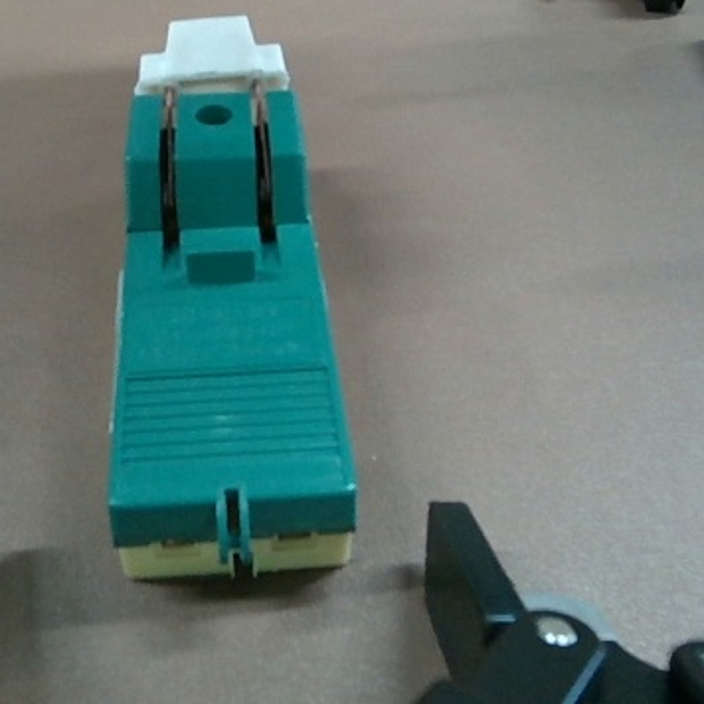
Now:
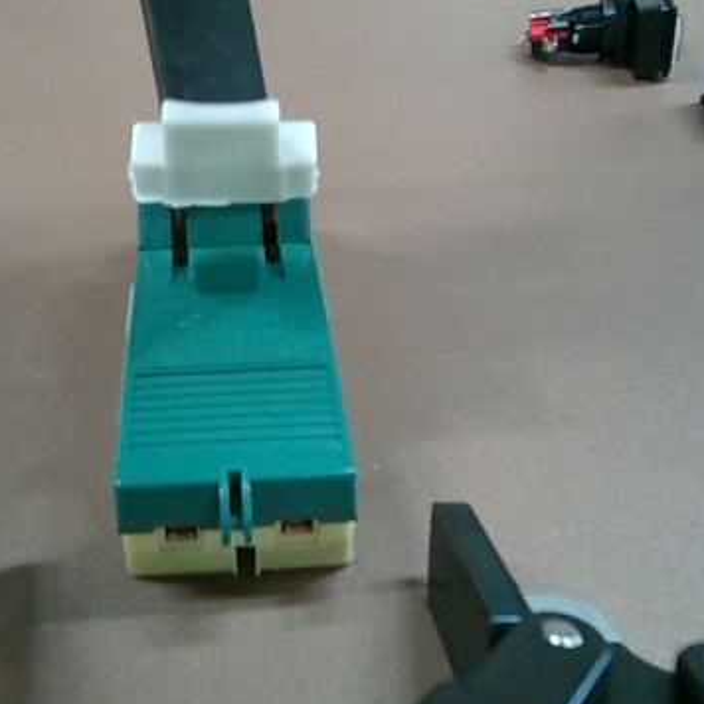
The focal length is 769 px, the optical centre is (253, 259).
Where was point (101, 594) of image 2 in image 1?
[98, 597]
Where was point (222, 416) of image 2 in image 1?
[218, 426]
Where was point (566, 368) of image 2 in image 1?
[567, 346]
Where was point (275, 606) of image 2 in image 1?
[273, 608]
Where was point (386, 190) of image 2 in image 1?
[385, 142]
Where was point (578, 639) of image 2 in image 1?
on the gripper
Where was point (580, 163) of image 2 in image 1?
[587, 109]
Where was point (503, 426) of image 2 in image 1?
[502, 410]
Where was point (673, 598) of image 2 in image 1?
[667, 597]
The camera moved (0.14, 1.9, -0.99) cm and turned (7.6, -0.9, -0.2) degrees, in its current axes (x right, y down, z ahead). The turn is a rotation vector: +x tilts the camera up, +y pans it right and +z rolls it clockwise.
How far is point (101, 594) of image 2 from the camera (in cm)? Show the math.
Match in image 1: (98, 597)
Lens distortion: small
Corrected for the turn = (98, 597) rotated by (-7.6, 0.9, 0.2) degrees = (98, 725)
Shift in y = 725 - 594 = 131 px
Pixels from centre = 725 - 259 = 466 px
Depth = (focal length * move down - pixels from centre * move ahead) / shift = (769 * 1.9 - 466 * (-0.99)) / 131 = (1461.1 - (-461.34)) / 131 = 1922.44 / 131 = 14.7 cm
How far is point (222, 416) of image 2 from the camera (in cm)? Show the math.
Match in image 1: (218, 426)
Lens distortion: small
Corrected for the turn = (218, 426) rotated by (-7.6, 0.9, 0.2) degrees = (228, 536)
Shift in y = 536 - 416 = 120 px
Pixels from centre = 536 - 259 = 277 px
Depth = (focal length * move down - pixels from centre * move ahead) / shift = (769 * 1.9 - 277 * (-0.99)) / 120 = (1461.1 - (-274.23)) / 120 = 1735.33 / 120 = 14.5 cm
